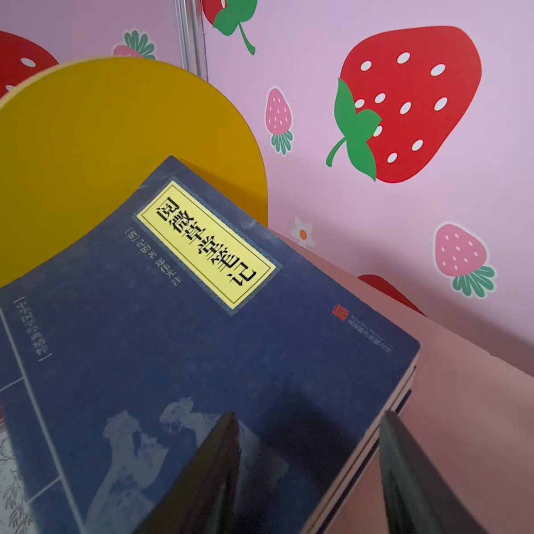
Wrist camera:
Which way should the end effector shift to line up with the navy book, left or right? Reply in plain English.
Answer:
I'd say left.
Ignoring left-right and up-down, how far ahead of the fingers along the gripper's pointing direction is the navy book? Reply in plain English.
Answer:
2.1 in or so.
